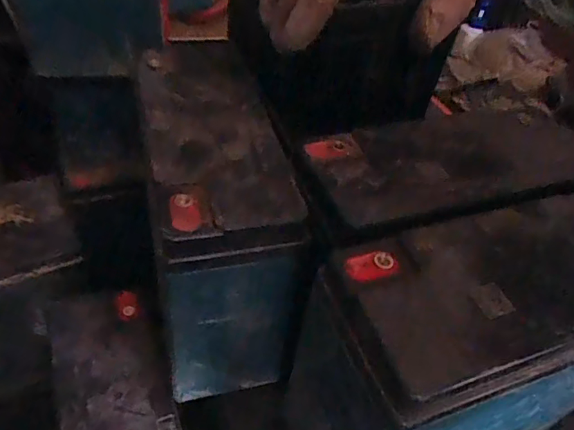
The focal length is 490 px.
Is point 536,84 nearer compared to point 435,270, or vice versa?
point 435,270

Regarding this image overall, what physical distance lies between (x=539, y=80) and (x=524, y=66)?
56 millimetres

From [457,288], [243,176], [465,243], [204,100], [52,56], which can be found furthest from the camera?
[52,56]

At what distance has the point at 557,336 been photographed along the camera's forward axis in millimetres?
196

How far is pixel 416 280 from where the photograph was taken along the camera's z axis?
208 millimetres

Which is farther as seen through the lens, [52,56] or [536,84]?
[536,84]

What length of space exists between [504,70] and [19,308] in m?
1.007

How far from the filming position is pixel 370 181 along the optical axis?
251 millimetres

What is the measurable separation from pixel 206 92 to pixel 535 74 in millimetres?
965

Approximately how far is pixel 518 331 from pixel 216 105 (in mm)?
202

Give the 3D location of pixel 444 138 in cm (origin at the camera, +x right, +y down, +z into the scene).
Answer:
(9.2, -4.5, 28.8)

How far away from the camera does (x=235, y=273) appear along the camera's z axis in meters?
0.250

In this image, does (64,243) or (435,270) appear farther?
(64,243)

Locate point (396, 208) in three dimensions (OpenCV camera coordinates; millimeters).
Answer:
(54, -3, 241)

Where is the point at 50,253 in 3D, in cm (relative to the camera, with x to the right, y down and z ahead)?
(-19.6, 3.2, 40.8)

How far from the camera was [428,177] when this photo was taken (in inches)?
10.25

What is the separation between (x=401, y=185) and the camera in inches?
9.90

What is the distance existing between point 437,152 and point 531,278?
0.090 meters

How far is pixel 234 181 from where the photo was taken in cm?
25.2

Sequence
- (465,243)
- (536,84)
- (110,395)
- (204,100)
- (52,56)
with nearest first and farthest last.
(465,243) < (204,100) < (110,395) < (52,56) < (536,84)

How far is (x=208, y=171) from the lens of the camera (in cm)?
25.6

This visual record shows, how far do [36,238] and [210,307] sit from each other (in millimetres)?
223

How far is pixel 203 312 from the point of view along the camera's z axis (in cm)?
26.8
